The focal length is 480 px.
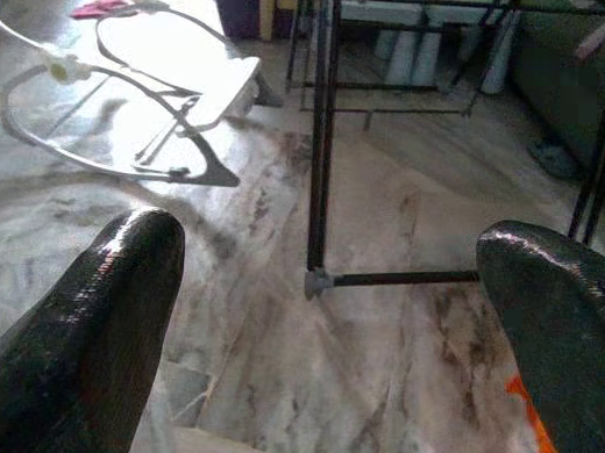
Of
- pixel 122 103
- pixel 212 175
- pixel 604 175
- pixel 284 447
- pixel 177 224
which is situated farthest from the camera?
pixel 122 103

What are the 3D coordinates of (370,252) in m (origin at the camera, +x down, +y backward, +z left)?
(0.059, -1.081, -0.155)

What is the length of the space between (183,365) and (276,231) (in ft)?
1.21

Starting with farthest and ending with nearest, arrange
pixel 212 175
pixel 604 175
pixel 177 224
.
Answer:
pixel 212 175 → pixel 604 175 → pixel 177 224

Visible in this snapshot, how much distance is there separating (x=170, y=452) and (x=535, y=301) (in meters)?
0.80

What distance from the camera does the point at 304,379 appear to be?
859mm

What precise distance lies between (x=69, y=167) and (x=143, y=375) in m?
1.22

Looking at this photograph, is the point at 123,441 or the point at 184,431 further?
the point at 184,431

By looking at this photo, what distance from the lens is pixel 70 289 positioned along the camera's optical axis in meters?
0.07

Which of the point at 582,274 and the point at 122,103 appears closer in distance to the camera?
the point at 582,274

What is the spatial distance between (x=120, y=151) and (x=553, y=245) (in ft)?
4.17

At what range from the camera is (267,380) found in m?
0.85

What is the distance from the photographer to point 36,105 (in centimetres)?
132.2

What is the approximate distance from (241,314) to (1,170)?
711 millimetres

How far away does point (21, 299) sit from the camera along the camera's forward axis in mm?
907

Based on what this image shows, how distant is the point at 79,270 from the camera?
7.3 centimetres

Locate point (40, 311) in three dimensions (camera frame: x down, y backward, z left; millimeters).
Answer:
(12, -64, 36)

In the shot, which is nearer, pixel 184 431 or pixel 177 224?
pixel 177 224

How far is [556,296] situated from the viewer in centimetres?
7.7

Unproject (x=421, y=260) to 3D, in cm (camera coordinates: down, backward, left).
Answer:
(7.8, -108.3, -27.2)

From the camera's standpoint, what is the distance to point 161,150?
124.2 centimetres

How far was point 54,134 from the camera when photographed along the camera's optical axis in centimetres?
124.8

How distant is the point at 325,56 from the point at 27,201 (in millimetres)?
761
